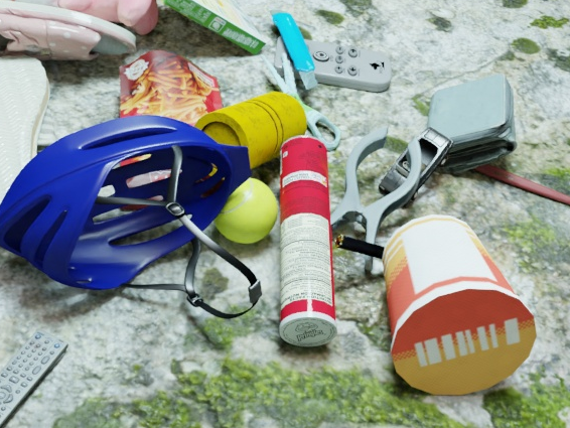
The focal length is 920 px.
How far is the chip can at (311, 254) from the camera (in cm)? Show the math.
Opposite edges: (308, 135), (307, 347)
Real size parallel to the image plane ≈ 20.4 cm
Apparent size = √((308 − 307)² + (347 − 135)²) = 212 px
Distance from the camera = focal length × real size ÷ apparent size = 920 × 20.4 ÷ 212 = 88.5 cm
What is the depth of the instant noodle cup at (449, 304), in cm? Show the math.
Opposite edges: (456, 217), (456, 394)
Real size parallel to the image plane ≈ 16.0 cm
Apparent size = 394 − 217 = 177 px
Distance from the camera = focal length × real size ÷ apparent size = 920 × 16.0 ÷ 177 = 83.2 cm
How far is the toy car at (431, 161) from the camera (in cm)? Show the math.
Opposite edges: (434, 128), (382, 194)
Real size parallel to the image plane ≈ 9.2 cm
Apparent size = √((434 − 382)² + (194 − 128)²) = 84 px
Distance from the camera = focal length × real size ÷ apparent size = 920 × 9.2 ÷ 84 = 100.8 cm
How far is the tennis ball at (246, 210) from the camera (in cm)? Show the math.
Opposite edges: (267, 185), (231, 241)
Real size parallel to the image plane ≈ 6.6 cm
Apparent size = √((267 − 231)² + (241 − 185)²) = 67 px
Distance from the camera = focal length × real size ÷ apparent size = 920 × 6.6 ÷ 67 = 90.6 cm
